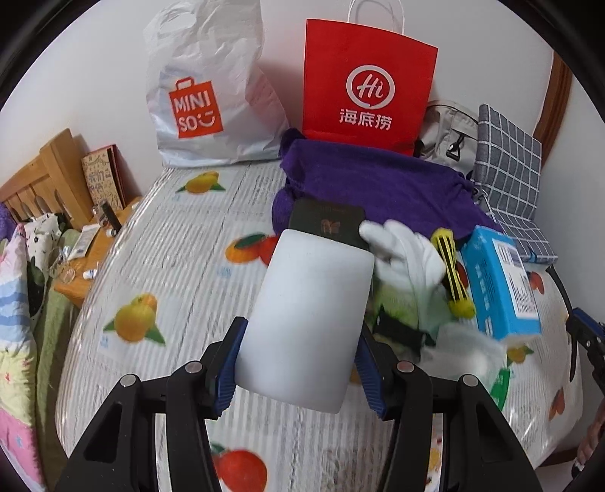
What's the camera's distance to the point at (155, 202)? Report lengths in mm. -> About 324 millimetres
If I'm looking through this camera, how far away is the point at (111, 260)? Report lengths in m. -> About 0.253 metres
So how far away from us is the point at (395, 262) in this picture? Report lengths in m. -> About 0.232 metres
